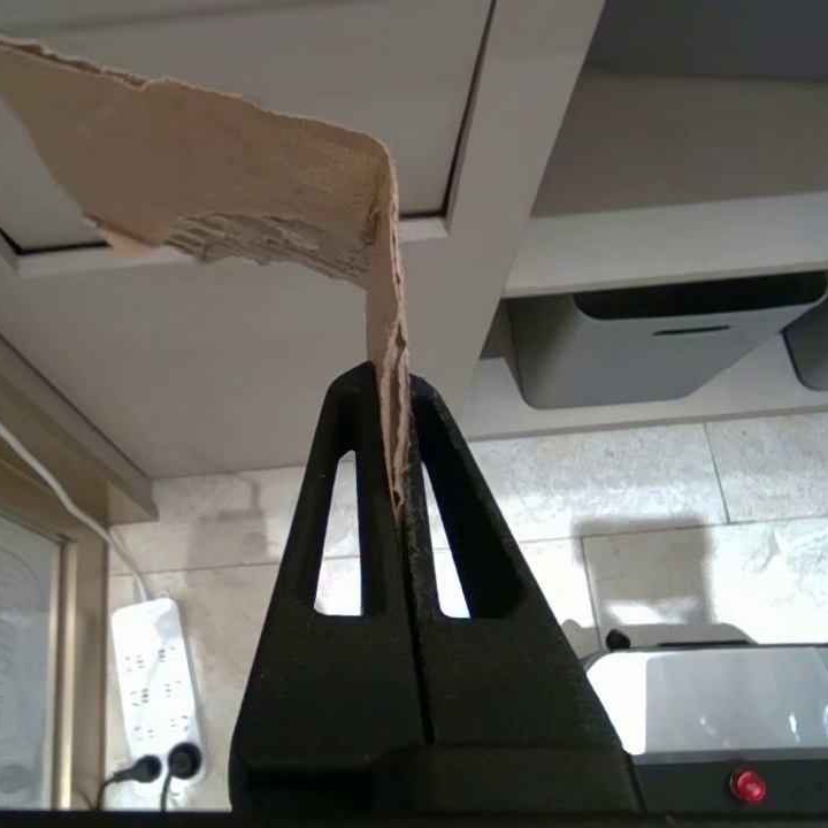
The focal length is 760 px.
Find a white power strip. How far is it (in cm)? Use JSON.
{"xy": [150, 648], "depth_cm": 96.6}
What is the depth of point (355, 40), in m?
0.355
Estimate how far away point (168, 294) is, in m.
0.564
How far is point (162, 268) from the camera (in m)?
0.529
